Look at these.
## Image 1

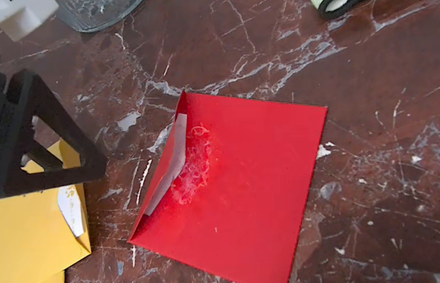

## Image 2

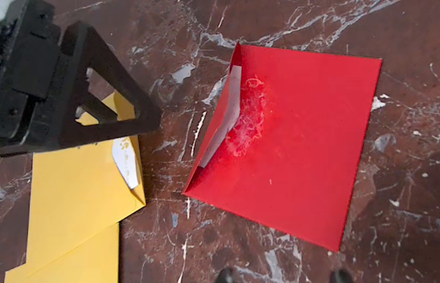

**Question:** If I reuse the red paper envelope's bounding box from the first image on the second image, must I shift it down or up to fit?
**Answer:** Up.

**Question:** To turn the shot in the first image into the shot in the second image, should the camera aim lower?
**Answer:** Yes.

